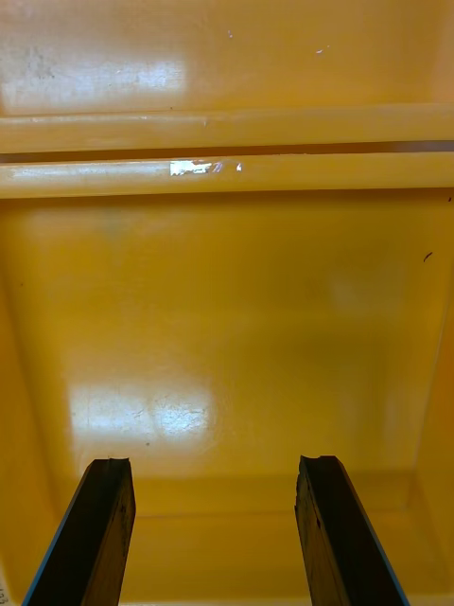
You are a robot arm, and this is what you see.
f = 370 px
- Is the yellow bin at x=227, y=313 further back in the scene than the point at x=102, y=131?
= yes
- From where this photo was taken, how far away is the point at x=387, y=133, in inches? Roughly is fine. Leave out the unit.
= 6
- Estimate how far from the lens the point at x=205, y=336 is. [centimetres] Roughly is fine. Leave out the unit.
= 26
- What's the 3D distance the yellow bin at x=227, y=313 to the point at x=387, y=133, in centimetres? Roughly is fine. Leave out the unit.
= 14
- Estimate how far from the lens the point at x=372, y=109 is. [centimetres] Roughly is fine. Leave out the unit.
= 15
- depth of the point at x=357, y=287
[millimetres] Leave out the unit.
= 247
